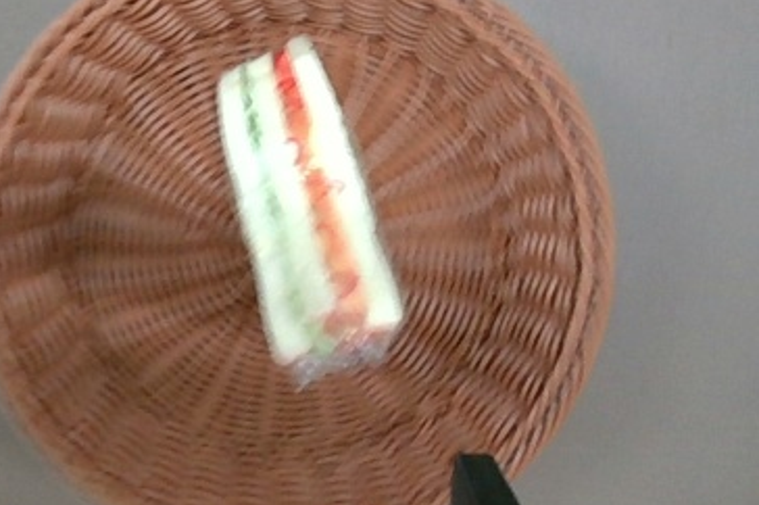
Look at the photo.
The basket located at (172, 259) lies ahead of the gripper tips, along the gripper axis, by 244 mm.
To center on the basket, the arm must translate left.
